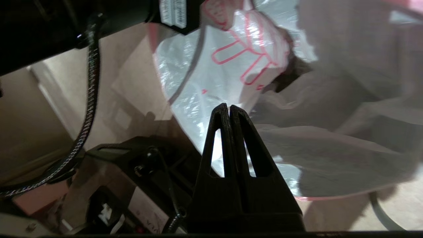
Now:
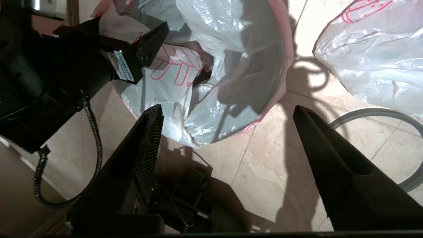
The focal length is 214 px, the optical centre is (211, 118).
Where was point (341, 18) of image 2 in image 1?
out of view
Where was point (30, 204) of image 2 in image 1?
[36, 133]
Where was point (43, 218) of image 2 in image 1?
[45, 150]
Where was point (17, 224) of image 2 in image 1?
[20, 148]
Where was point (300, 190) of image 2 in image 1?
[333, 210]
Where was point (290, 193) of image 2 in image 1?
[317, 209]
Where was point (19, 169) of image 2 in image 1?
[34, 95]
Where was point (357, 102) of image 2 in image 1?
out of view
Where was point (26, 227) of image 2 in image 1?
[27, 153]
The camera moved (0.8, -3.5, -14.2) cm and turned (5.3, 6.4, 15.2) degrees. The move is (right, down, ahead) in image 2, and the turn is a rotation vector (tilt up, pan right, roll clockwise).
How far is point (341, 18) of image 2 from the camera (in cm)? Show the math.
Same point in image 1: out of view, so can't triangulate
Estimated depth: about 43.2 cm
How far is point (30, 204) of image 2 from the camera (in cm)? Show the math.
Same point in image 1: (36, 133)
Lens distortion: small
With the camera's turn undone = (36, 133) rotated by (-5.3, -6.4, -15.2) degrees = (2, 211)
Parallax in x = 2 - 30 = -28 px
Pixels from centre = 2 - 211 = -209 px
Depth = (focal length * move right - pixels from centre * move ahead) / parallax = (214 * 0.8 - (-209) * (-14.2)) / (-28) = (171.2 - 2967.8) / (-28) = -2796.6 / (-28) = 99.9 cm
